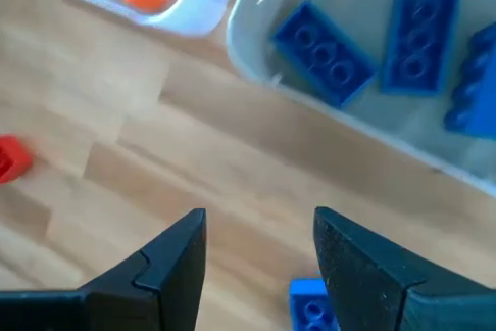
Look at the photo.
Operator: What width must the gripper clear to close on the blue block seen at (318,49)? I need it in mm. Reply in plain English.
Robot: roughly 35 mm
Operator: In the real world, how long is the blue block seen at (318,49)? I need it in mm. Reply in plain English.
Robot: Best guess, 64 mm.
Operator: Which object has the greater depth, the blue block seen at (318,49) or the red block seen at (5,157)? Reply in plain English.
Robot: I'd go with the red block.
Operator: Tell me how far into the scene the blue brick seen at (427,0) sits, measured from the camera. I need it in mm. Reply in plain English.
Robot: The camera is 193 mm from the blue brick seen at (427,0).
